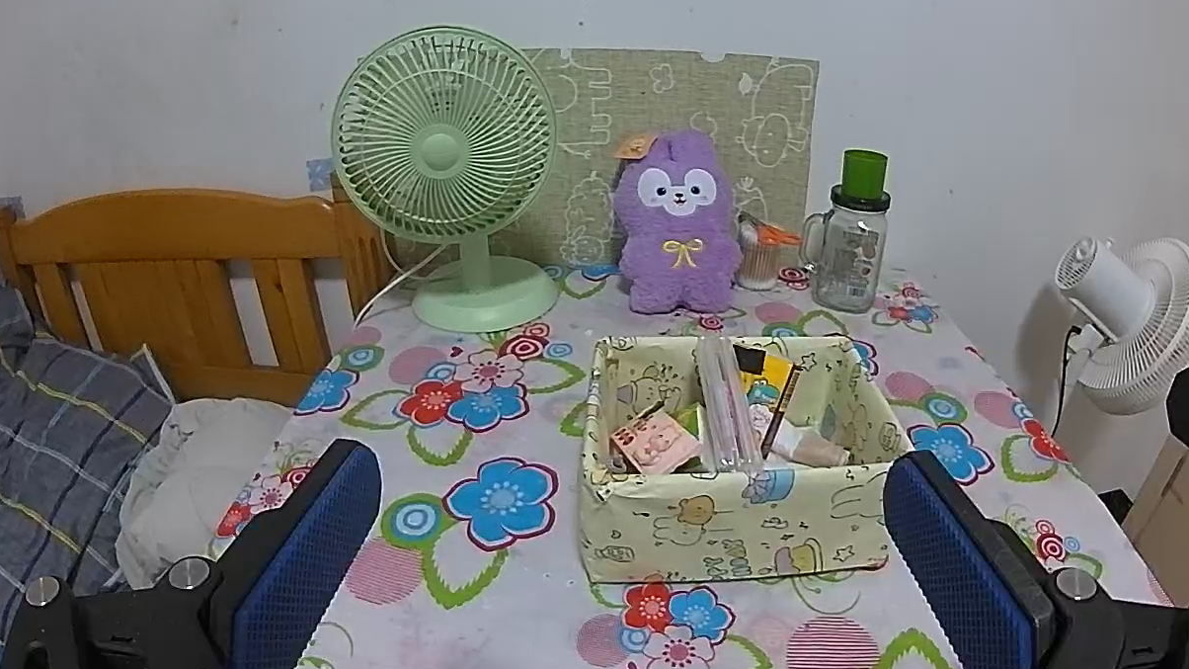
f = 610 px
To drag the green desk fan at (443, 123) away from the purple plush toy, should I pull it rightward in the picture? no
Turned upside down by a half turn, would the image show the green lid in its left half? yes
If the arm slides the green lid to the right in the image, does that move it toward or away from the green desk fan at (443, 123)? away from
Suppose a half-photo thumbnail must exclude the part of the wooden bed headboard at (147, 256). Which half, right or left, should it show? right
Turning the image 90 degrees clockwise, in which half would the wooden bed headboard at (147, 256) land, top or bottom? top
